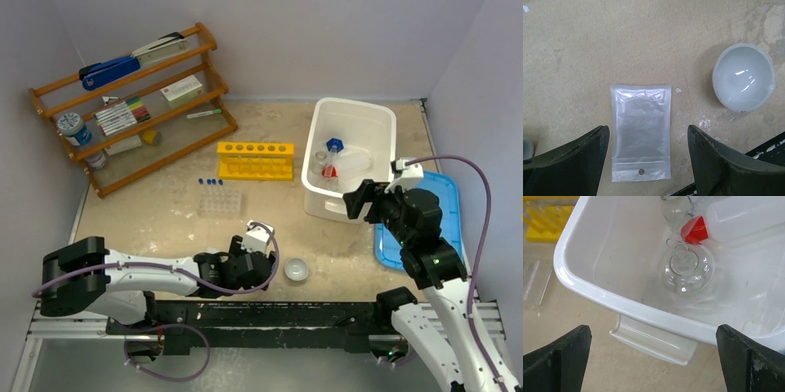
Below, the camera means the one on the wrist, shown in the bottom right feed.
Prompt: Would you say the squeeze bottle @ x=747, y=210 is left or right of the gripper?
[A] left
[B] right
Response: B

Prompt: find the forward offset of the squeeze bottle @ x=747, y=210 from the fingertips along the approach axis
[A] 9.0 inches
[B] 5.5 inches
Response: A

